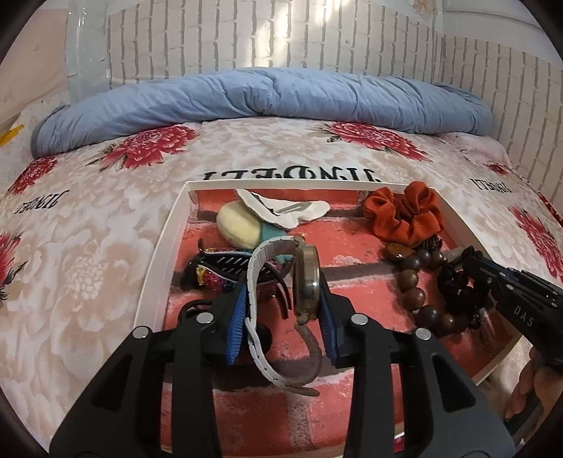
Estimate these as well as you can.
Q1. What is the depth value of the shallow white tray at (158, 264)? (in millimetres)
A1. approximately 142 millimetres

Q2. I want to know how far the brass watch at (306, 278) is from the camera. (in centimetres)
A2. approximately 10.0 centimetres

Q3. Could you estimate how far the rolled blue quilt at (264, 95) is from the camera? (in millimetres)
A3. approximately 522 millimetres

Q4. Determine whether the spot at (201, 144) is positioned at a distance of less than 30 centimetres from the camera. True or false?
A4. false

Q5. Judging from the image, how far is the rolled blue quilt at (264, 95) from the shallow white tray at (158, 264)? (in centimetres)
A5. approximately 54.1 centimetres

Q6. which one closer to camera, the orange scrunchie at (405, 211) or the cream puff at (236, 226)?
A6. the cream puff

